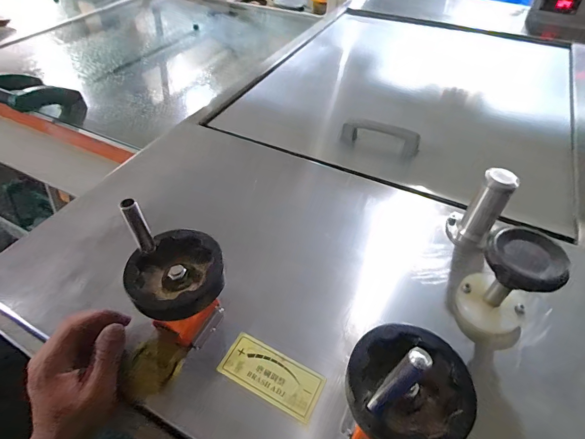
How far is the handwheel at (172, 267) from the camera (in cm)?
33.9
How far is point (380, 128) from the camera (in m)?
0.637
